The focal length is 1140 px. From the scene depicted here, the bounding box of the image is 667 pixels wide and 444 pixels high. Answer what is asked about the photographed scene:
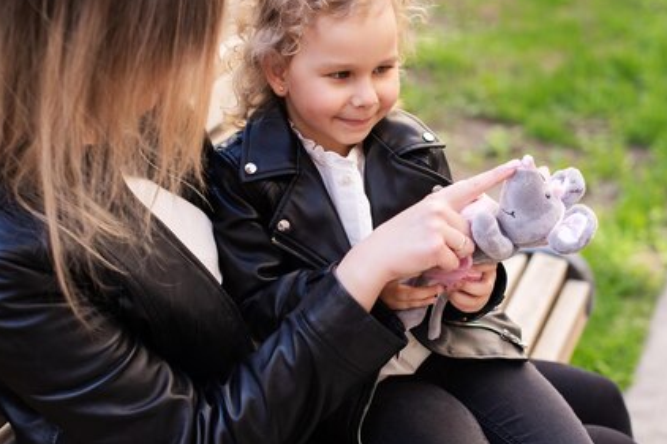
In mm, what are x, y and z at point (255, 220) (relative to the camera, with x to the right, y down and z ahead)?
(-137, -3, 2010)

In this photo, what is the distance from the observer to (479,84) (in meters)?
5.84

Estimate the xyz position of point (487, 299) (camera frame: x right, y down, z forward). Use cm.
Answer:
(28, 14, 206)

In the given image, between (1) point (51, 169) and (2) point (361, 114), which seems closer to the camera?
(1) point (51, 169)

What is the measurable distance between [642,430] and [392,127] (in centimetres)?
174

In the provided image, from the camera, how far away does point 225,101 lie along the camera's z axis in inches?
109

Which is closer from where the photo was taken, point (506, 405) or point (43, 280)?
point (43, 280)

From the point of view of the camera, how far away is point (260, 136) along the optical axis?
82.6 inches

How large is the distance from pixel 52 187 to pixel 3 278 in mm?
142

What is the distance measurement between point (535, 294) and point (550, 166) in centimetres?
213

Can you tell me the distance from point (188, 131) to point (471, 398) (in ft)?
2.42

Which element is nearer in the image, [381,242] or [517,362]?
[381,242]

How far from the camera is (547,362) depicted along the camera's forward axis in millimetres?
2538

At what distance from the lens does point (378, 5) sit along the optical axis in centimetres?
207

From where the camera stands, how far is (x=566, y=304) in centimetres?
314

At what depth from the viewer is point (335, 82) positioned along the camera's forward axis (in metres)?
2.09

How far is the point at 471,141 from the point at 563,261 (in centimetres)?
213

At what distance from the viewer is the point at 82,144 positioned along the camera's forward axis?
162 centimetres

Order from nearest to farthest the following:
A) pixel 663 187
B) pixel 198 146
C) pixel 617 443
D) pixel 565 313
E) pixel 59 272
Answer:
pixel 59 272
pixel 198 146
pixel 617 443
pixel 565 313
pixel 663 187

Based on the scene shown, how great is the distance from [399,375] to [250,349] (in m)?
0.34

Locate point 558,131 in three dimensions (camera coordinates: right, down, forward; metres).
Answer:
(1.05, -0.42, 5.34)

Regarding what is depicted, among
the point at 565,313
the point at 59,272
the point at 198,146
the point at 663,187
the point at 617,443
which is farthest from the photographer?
the point at 663,187

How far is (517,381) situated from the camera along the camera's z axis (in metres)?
2.12
